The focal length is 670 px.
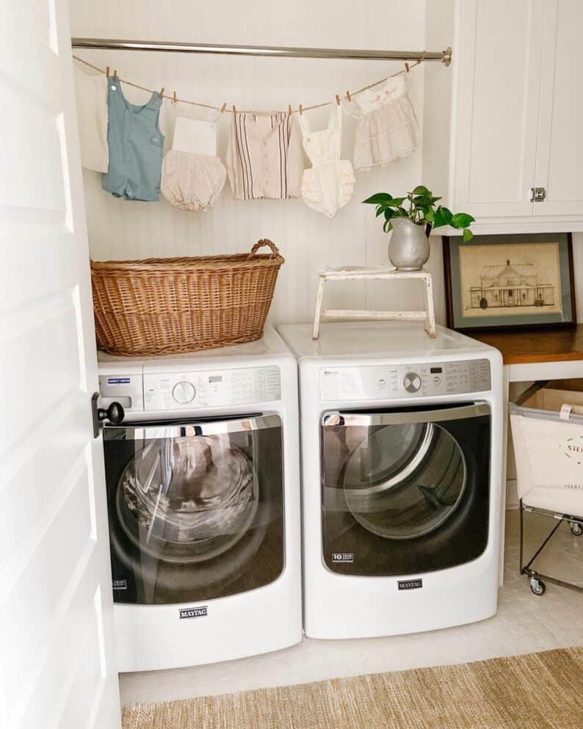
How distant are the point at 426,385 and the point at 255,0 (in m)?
1.51

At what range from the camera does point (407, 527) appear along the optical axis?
2.01 metres

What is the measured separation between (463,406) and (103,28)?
1742 mm

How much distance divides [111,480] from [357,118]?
1.48 meters

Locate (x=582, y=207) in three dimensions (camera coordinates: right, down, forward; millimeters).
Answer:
(1054, -569, 2437)

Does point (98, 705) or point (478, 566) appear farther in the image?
point (478, 566)

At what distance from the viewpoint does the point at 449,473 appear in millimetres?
2007

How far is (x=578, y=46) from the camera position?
230 cm

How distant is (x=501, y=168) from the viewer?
2343 mm

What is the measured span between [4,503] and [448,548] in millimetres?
1484

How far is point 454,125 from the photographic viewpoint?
2288mm

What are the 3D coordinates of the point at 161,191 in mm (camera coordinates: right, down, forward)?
(-439, -581, 2275)

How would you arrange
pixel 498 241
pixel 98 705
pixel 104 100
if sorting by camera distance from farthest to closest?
pixel 498 241 → pixel 104 100 → pixel 98 705

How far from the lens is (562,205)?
2.42 m

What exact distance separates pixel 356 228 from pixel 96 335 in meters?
1.13

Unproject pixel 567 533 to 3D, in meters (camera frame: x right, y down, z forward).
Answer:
(1.12, 0.68, 2.73)

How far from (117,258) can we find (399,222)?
1021mm

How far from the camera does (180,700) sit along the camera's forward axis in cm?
184

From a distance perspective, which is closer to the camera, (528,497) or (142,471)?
(142,471)

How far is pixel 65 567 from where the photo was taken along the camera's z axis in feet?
3.97

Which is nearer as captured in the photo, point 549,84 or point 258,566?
point 258,566

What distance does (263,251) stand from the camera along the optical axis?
8.55 ft

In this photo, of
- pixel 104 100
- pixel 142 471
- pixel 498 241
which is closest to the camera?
pixel 142 471
